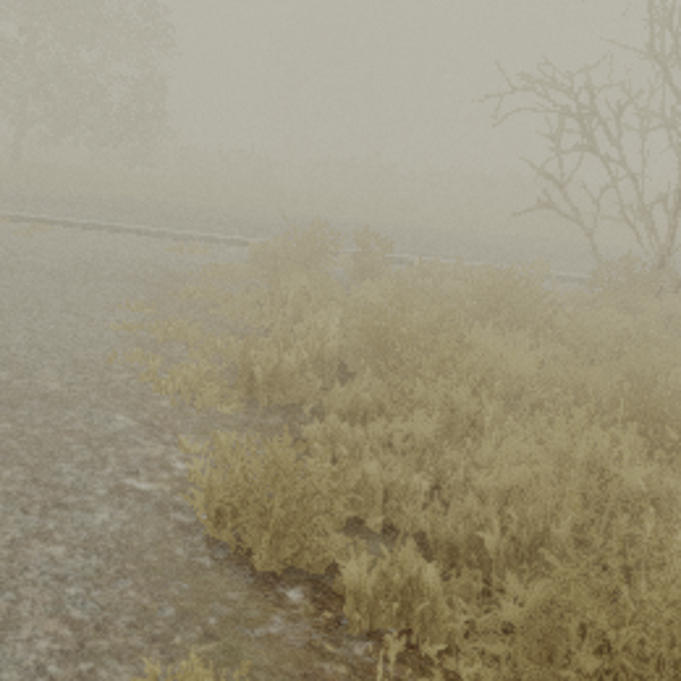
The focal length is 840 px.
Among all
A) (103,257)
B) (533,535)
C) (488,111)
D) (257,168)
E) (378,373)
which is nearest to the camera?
(533,535)

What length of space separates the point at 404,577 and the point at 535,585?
553 millimetres

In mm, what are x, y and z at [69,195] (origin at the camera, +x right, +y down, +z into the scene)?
(-6083, -3272, 17879)

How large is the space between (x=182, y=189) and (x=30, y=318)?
16233 mm

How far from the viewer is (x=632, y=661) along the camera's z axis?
298 centimetres

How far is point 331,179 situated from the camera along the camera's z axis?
33232 mm

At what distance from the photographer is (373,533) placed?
4313 millimetres

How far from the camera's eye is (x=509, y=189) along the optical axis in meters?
29.9

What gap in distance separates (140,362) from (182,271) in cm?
421

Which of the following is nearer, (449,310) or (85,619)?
(85,619)

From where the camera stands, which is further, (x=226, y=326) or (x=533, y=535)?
(x=226, y=326)

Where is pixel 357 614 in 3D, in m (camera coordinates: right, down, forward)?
(0.03, 1.05, 3.34)

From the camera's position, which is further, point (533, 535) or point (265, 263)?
point (265, 263)

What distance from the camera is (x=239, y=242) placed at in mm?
13771

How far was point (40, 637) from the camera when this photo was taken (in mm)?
2921

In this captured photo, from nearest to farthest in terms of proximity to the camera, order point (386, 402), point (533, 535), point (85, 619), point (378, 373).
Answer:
point (85, 619), point (533, 535), point (386, 402), point (378, 373)

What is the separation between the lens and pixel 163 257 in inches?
460

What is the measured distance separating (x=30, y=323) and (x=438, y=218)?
58.4 ft

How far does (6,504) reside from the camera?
3889 mm

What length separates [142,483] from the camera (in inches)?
174

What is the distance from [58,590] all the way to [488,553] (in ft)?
6.29
